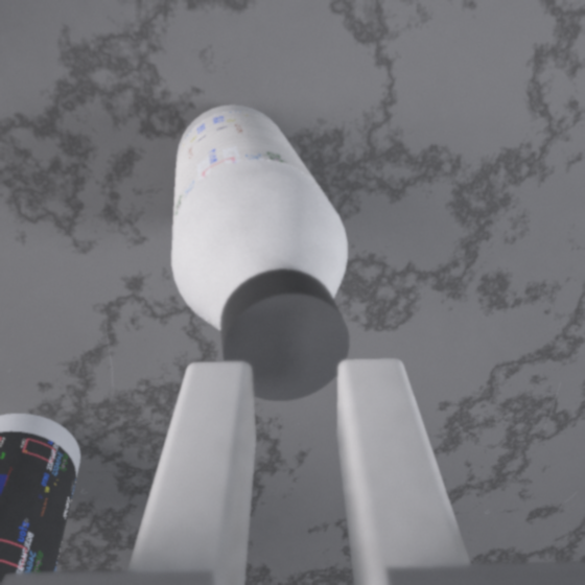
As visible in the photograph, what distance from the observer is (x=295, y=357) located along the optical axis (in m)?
0.131

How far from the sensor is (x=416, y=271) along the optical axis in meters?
0.320

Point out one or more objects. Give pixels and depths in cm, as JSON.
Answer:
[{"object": "bottle", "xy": [259, 250], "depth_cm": 14.3}]

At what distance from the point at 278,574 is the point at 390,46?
37.5cm

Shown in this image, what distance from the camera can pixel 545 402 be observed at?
1.274 ft

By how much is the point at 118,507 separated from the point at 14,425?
0.097m

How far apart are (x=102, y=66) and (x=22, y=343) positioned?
15.2 cm

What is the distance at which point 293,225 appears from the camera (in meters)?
0.150

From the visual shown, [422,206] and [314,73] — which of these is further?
[422,206]

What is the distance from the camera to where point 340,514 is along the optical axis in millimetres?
407

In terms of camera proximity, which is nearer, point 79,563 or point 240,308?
point 240,308

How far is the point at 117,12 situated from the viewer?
235mm

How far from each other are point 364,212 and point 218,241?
16.1cm

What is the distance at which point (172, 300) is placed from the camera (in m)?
0.303

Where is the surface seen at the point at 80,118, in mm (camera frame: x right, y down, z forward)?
(-96, -79, 252)

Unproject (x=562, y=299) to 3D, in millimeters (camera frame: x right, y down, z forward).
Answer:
(169, 4, 348)

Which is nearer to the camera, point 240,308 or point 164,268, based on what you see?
point 240,308

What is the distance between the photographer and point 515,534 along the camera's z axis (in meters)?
0.454
